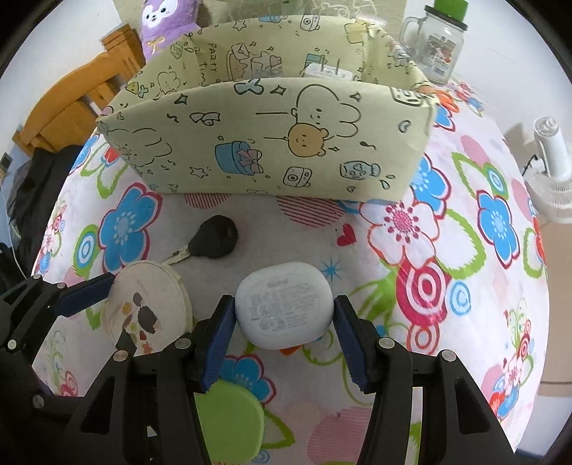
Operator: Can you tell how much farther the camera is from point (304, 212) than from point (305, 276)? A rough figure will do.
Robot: roughly 5 centimetres
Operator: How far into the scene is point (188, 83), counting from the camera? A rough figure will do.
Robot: roughly 16 centimetres
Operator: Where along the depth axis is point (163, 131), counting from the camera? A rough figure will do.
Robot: roughly 9 centimetres
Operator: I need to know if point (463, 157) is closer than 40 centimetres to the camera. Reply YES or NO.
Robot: YES
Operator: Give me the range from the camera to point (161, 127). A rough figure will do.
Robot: roughly 9 centimetres
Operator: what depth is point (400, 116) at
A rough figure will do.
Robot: roughly 7 centimetres
